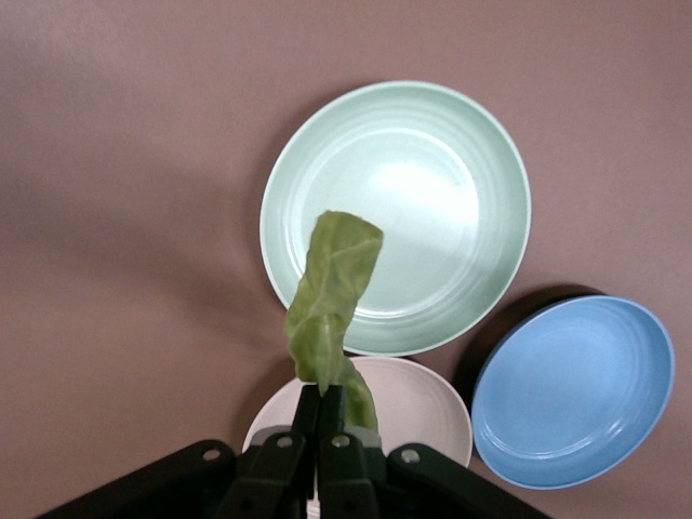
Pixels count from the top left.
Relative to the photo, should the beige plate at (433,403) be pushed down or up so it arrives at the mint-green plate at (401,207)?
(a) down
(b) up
b

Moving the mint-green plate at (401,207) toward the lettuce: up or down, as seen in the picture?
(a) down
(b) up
a

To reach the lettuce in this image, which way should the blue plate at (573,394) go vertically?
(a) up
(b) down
a

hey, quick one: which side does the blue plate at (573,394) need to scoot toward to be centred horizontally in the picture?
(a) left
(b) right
a

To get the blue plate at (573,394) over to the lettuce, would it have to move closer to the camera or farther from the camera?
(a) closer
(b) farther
a

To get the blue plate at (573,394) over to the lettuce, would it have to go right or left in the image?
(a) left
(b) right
a

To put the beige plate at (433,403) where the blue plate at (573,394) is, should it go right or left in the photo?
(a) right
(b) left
a

